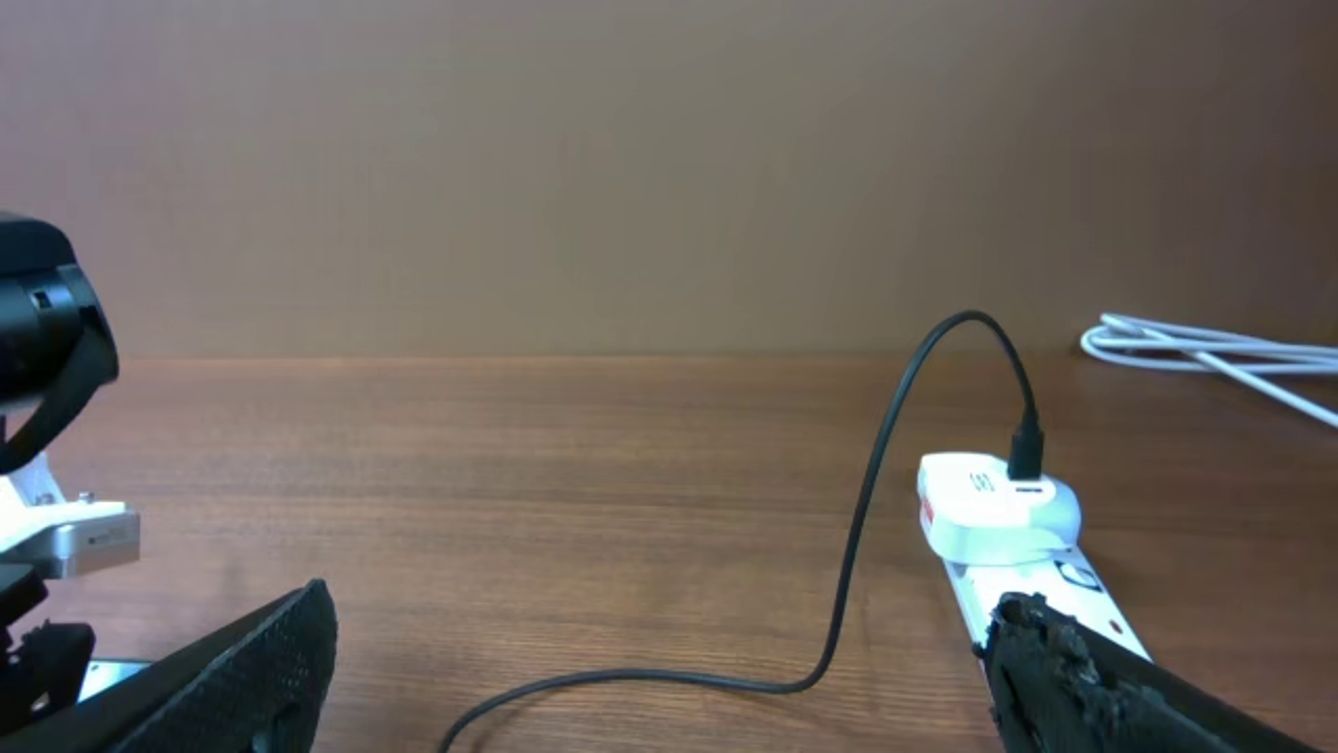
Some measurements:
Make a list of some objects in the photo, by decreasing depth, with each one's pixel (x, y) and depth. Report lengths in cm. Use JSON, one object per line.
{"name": "white cable", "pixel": [1119, 339], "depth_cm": 58.2}
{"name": "black USB cable", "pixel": [1027, 444], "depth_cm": 32.9}
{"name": "white power strip", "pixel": [994, 534], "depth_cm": 32.2}

